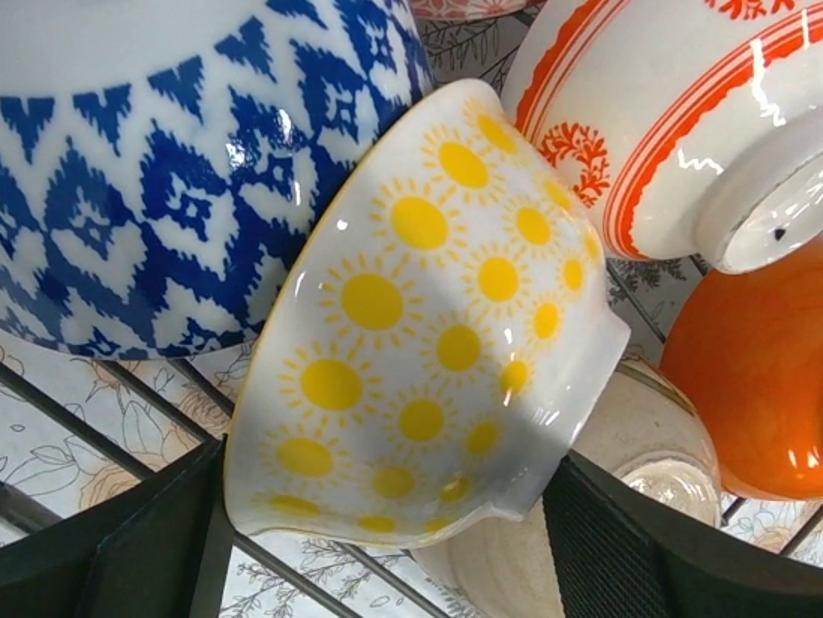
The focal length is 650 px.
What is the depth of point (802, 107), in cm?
14.2
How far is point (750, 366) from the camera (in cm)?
23.2
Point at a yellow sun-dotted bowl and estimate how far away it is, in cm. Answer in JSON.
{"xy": [418, 315], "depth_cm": 11.0}
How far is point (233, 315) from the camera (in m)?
0.12
